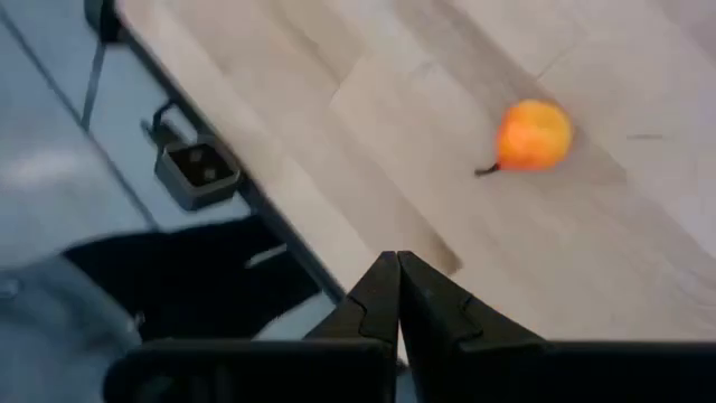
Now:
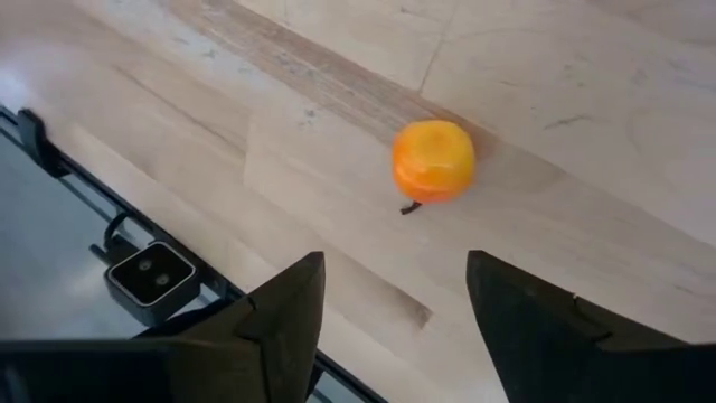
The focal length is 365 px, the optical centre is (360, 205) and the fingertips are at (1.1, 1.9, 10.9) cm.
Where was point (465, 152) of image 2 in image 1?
[566, 136]
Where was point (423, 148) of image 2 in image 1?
[536, 121]
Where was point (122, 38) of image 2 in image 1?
out of view
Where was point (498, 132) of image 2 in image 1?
[588, 130]
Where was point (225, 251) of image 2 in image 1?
[273, 166]
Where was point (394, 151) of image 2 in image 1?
[500, 119]
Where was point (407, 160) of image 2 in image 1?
[517, 128]
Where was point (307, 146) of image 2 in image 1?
[409, 93]
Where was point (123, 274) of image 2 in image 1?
[178, 157]
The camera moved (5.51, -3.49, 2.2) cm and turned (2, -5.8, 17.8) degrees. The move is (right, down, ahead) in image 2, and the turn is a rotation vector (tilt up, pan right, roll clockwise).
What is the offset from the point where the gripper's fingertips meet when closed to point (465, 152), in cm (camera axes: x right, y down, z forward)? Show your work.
Same point in image 1: (566, 136)
Lens distortion: small
Corrected for the turn = (566, 136) rotated by (-2, 5.8, -17.8) degrees = (583, 77)
Shift in x = 583 - 465 = 118 px
Pixels from centre = 583 - 360 = 223 px
Depth = (focal length * move right - pixels from centre * move ahead) / shift = (365 * 5.51 - 223 * 2.2) / 118 = (2011.15 - 490.6) / 118 = 1520.55 / 118 = 12.9 cm
Right of the camera = (x - centre x) * depth / focal length = (465 - 360) * 12.9 / 365 = 3.7 cm
Down from the camera = (y - centre y) * depth / focal length = (152 - 205) * 12.9 / 365 = -1.9 cm
From the fingertips = (right, down, depth) - fingertips = (3.7, -1.9, 12.9) - (1.1, 1.9, 10.9) = (2.6, -3.8, 2.0) cm
Between the fingers? no
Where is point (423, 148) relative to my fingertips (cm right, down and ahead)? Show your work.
Same point in image 1: (536, 121)
Lens distortion: small
Corrected for the turn = (536, 121) rotated by (-2, 5.8, -17.8) degrees = (547, 73)
Shift in x = 547 - 423 = 124 px
Pixels from centre = 547 - 360 = 187 px
Depth = (focal length * move right - pixels from centre * move ahead) / shift = (365 * 5.51 - 187 * 2.2) / 124 = (2011.15 - 411.4) / 124 = 1599.75 / 124 = 12.9 cm
Right of the camera = (x - centre x) * depth / focal length = (423 - 360) * 12.9 / 365 = 2.2 cm
Down from the camera = (y - centre y) * depth / focal length = (148 - 205) * 12.9 / 365 = -2.0 cm
From the fingertips = (right, down, depth) - fingertips = (2.2, -2.0, 12.9) - (1.1, 1.9, 10.9) = (1.1, -3.9, 2.0) cm
Between the fingers? no
